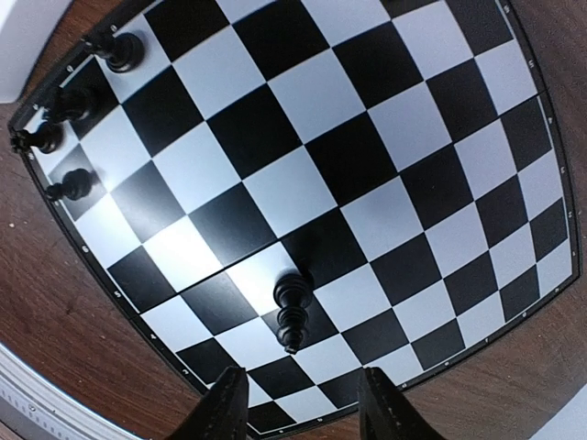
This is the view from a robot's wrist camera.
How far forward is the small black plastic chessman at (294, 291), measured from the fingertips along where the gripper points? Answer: 54 mm.
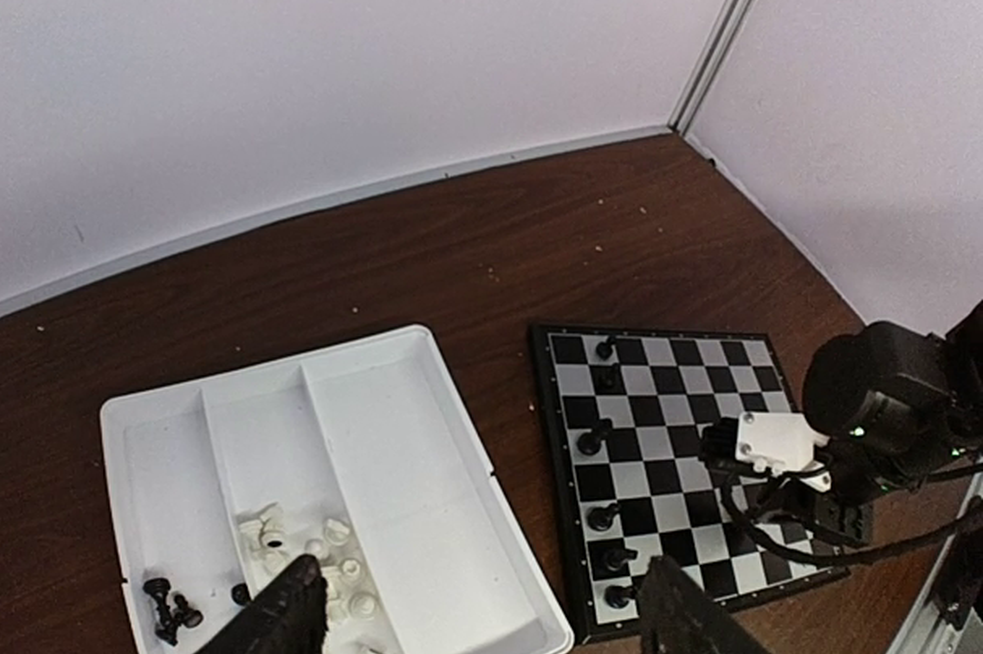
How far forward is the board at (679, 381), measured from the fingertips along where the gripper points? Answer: 353 mm.
